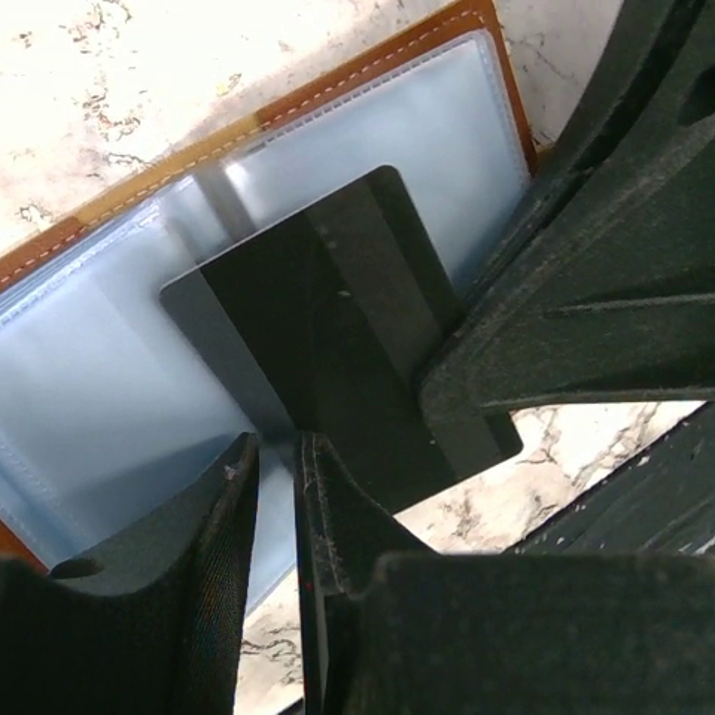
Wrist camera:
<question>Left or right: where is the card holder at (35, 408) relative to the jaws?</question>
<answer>My answer: left.</answer>
